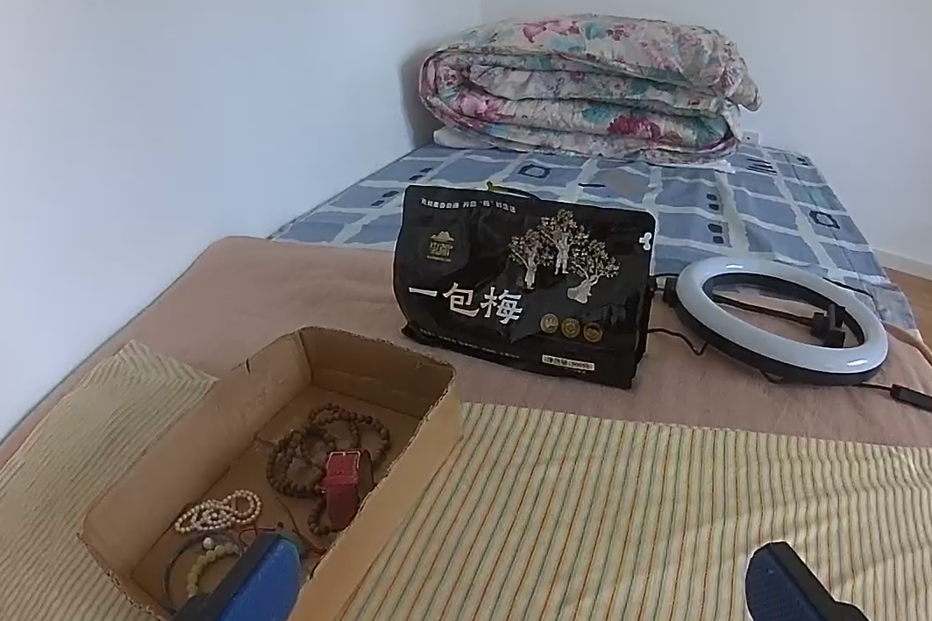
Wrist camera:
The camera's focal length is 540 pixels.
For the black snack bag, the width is 15.2 centimeters.
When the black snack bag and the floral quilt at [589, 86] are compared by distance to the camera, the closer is the black snack bag.
